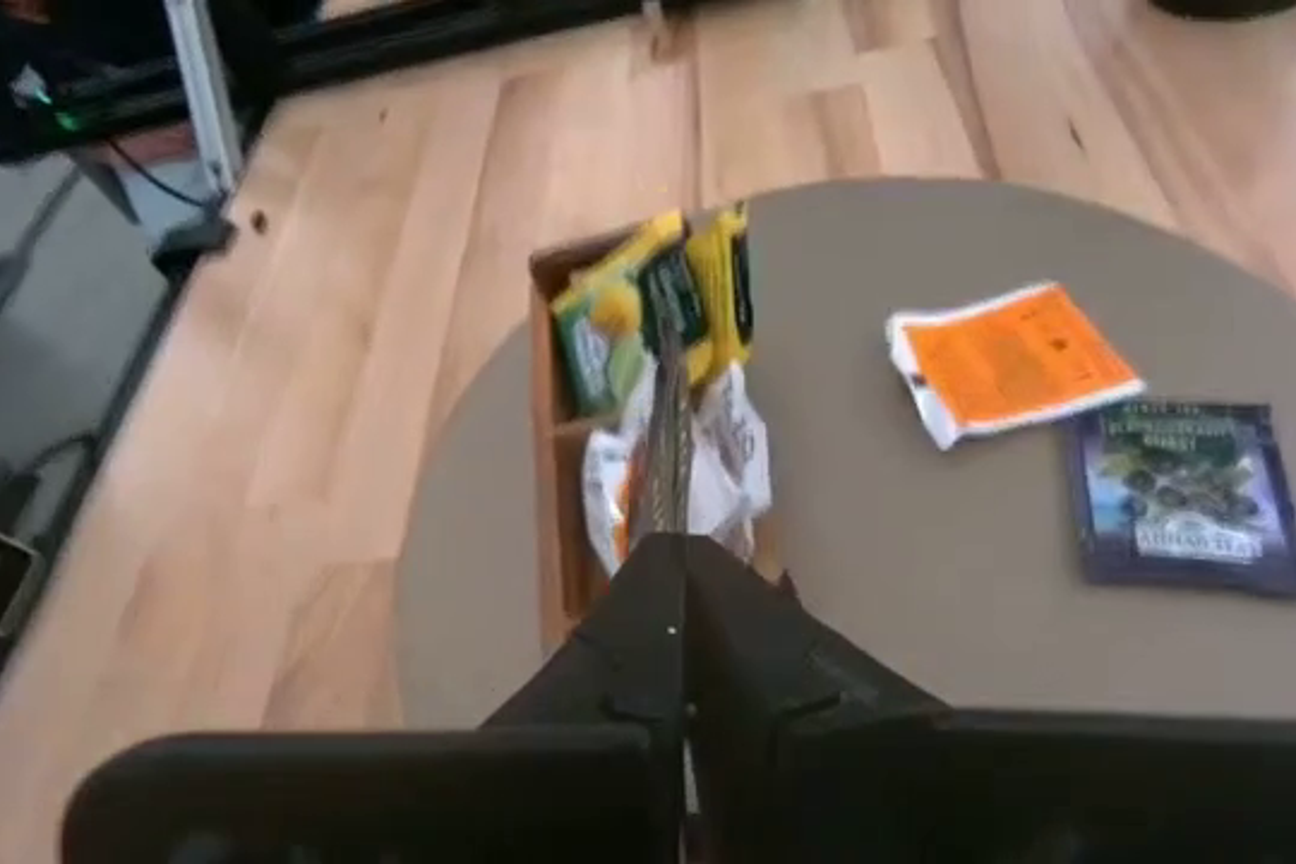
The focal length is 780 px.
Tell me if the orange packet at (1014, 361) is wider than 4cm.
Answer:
Yes.
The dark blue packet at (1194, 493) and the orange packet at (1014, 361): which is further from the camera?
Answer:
The orange packet.
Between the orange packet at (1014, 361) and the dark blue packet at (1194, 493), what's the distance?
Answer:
Approx. 7.7cm.
